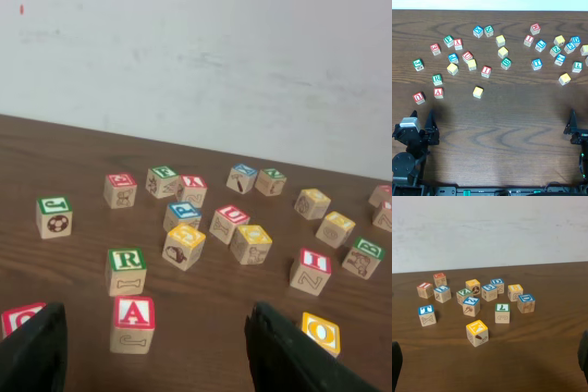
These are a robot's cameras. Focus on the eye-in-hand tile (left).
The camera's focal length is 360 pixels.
- Should the TCP slide left or right to align with the blue-bordered cube located at [183, 214]?
- Right
- how much further does the gripper need to advance to be level with the blue-bordered cube located at [183, 214]
No need to be exact.
- 27 cm
